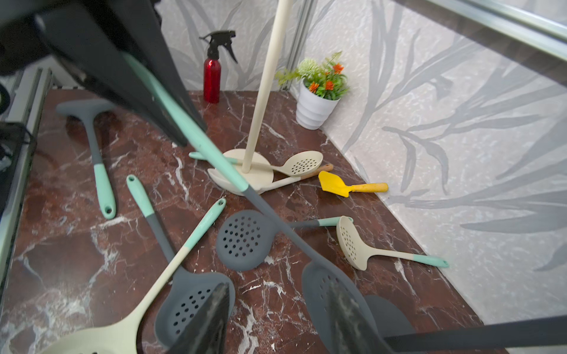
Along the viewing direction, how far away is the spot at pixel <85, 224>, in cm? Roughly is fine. ~32 centimeters.
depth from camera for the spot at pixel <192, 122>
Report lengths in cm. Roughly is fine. ~13 centimeters.
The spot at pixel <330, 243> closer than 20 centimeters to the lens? No.
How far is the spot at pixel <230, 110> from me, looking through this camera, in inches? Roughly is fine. ~24 inches.
